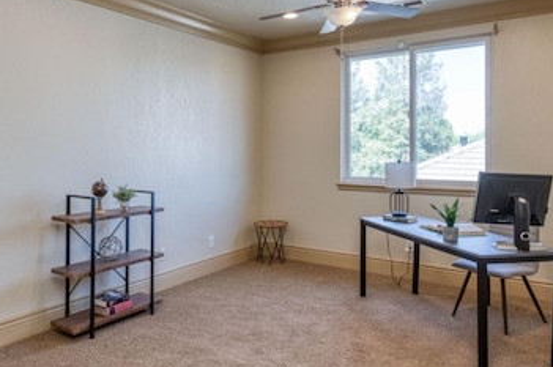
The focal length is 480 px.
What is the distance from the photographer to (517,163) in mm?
4633

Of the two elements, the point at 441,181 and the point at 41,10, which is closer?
the point at 41,10

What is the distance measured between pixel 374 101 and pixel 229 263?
7.79 ft

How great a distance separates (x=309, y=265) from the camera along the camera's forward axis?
5549 mm

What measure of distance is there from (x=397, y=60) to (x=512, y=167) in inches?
59.5

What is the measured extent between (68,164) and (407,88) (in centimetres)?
346

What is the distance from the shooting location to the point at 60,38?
3.32m

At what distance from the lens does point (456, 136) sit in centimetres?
493

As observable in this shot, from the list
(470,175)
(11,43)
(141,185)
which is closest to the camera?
(11,43)

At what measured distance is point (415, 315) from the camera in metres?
4.05

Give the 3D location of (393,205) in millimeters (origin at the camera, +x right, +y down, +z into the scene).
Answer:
(1138, 207, 5116)

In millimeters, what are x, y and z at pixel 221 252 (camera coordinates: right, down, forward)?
(-628, 752, 5282)

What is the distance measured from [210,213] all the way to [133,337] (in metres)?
1.97

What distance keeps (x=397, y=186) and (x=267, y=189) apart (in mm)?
1892

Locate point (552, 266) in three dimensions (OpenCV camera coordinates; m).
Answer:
(2.31, 0.69, 4.59)

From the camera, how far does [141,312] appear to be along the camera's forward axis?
12.4ft

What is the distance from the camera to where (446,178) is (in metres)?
4.99

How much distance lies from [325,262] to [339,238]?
12.6 inches

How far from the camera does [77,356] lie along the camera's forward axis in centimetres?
295

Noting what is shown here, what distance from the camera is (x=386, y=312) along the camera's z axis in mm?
4102

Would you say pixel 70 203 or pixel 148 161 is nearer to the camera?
pixel 70 203

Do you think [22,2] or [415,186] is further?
[415,186]

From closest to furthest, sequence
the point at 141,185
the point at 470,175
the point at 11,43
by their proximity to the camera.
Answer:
1. the point at 11,43
2. the point at 141,185
3. the point at 470,175
